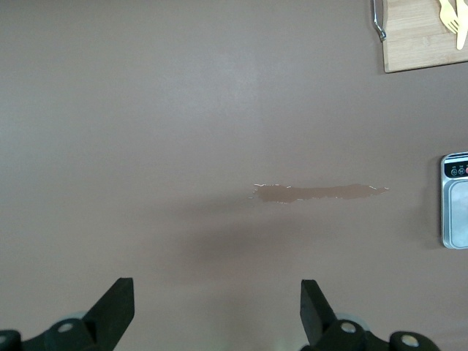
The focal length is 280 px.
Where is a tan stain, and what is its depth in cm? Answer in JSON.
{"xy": [276, 193], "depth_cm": 59.6}
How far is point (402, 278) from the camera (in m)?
0.626
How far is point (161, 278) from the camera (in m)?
0.629
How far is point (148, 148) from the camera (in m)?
0.581
